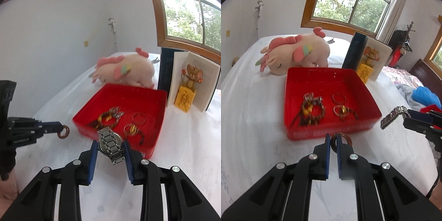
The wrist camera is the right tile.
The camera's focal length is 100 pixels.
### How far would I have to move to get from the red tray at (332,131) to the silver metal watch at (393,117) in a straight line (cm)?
13.9 cm

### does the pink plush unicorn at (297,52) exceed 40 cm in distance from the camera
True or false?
false

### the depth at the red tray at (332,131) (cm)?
24.0 cm

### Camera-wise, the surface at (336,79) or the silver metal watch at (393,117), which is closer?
the silver metal watch at (393,117)

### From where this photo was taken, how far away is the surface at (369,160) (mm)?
248 mm

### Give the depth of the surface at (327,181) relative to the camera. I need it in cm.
19.7 cm

